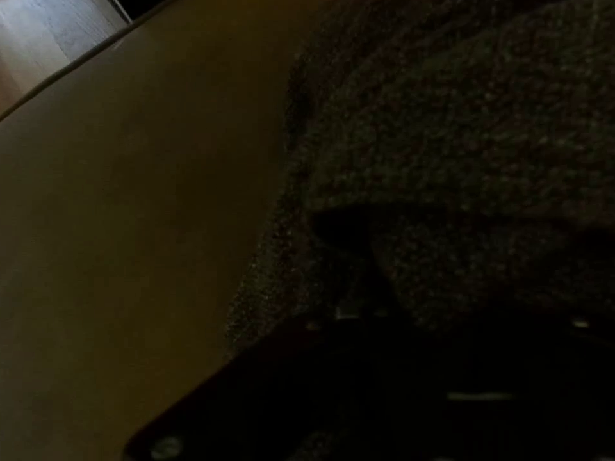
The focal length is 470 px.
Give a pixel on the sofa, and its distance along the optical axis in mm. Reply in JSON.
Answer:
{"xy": [80, 257], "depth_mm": 310}

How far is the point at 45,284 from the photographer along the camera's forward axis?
309mm

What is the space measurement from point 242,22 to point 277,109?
86mm

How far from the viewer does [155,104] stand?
34.1 cm

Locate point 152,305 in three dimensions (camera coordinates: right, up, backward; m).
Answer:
(-0.093, -0.045, -0.288)

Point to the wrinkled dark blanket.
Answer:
(516, 141)

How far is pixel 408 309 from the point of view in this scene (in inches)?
4.23

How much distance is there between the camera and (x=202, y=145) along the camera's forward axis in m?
0.317

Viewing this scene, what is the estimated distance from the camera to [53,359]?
0.957 ft

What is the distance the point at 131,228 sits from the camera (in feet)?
1.015

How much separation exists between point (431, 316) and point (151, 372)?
8.54 inches

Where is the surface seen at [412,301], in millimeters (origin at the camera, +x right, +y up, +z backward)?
(24, -16, -107)

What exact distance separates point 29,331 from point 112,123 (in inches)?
5.92

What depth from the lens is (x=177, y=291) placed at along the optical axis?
288 millimetres

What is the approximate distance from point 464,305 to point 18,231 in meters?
0.324

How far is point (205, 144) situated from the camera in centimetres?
31.7
